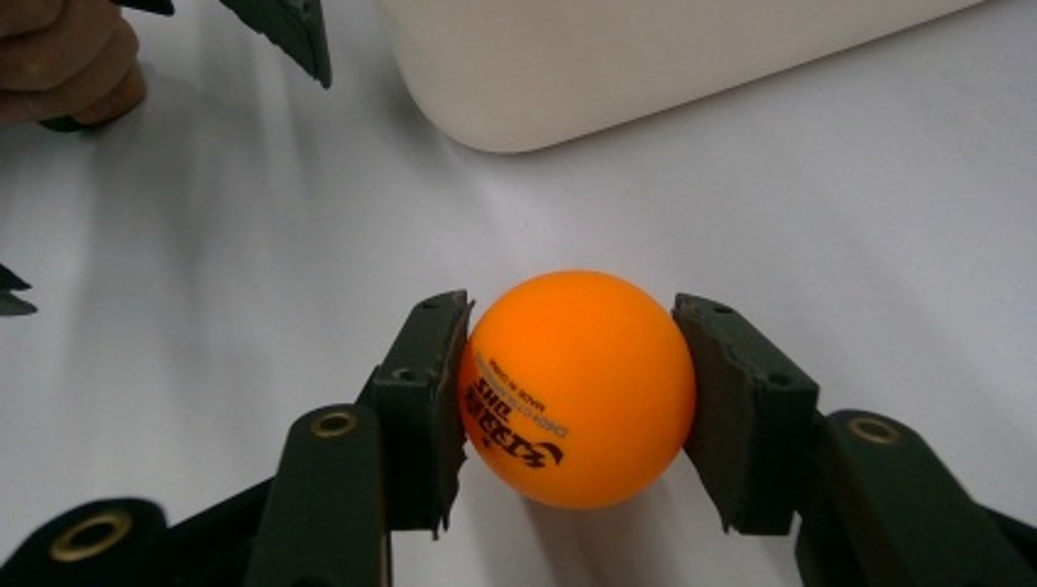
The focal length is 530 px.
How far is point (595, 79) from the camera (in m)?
0.14
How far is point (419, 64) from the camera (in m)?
0.14
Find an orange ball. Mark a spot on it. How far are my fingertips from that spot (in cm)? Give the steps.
Where the fingertips would meet: pixel (559, 324), depth ≈ 11.2 cm
Orange ball: pixel (578, 370), depth ≈ 6.5 cm
Ahead = object depth - fingertip depth = 6.5 - 11.2 = -4.7 cm
Right of the fingertips ≈ -0.1 cm
Down from the fingertips ≈ 0.3 cm
Distance = √(ahead² + right² + down²) = √((-4.7)² + (-0.1)² + 0.3²) = 4.7 cm
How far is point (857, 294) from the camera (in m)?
0.14
